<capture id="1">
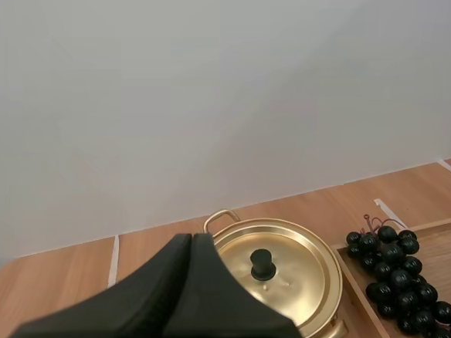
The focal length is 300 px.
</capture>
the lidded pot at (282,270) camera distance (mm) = 338
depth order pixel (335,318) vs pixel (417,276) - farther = pixel (417,276)
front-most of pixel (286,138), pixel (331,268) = pixel (331,268)
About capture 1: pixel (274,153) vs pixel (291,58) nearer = pixel (291,58)
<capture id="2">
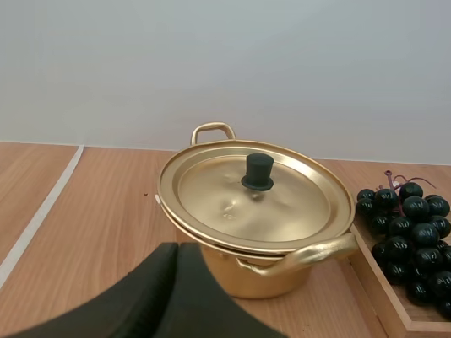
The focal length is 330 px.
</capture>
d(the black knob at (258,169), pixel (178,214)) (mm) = 76
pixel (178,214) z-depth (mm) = 252
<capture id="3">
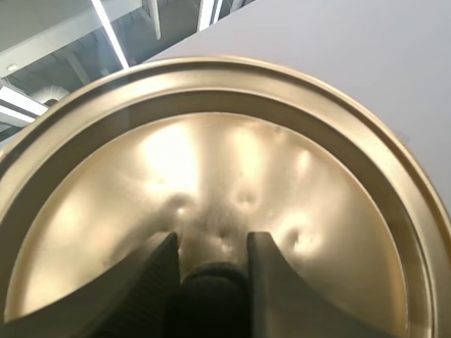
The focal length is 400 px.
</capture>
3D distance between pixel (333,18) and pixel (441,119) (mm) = 97
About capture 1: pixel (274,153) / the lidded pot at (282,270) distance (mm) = 218
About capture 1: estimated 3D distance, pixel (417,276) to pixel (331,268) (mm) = 104
